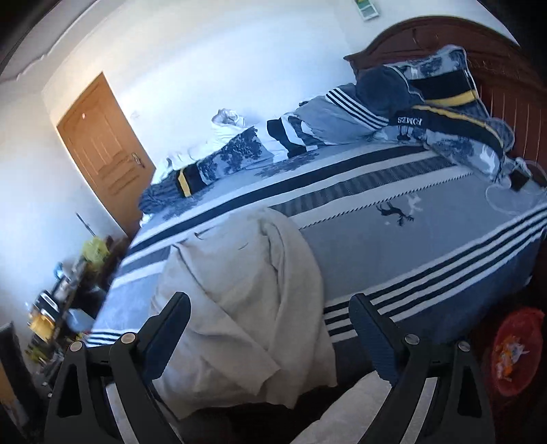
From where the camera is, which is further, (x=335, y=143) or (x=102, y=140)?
(x=102, y=140)

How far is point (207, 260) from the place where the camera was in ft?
1.941

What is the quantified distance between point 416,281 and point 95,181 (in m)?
3.057

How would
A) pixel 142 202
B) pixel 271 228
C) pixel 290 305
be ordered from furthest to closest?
pixel 142 202 → pixel 271 228 → pixel 290 305

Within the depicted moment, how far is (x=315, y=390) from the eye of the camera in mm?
291

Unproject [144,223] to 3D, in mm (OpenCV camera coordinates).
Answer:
(-867, -85, 1253)

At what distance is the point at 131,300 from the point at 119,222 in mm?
2335

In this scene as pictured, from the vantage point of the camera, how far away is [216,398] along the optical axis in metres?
0.311

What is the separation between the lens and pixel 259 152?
1.047m

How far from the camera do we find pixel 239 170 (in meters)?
1.109

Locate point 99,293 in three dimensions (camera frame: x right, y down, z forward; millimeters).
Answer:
(-1504, 512, 1341)

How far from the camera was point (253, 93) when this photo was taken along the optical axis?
1.641 meters

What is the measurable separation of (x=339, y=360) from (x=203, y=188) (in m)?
1.112

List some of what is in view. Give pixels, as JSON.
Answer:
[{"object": "red basket", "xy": [516, 352]}]

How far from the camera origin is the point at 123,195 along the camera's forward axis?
2.108 metres

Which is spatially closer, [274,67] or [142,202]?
[142,202]

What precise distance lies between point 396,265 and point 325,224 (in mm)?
221

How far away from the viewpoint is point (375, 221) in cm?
47.3
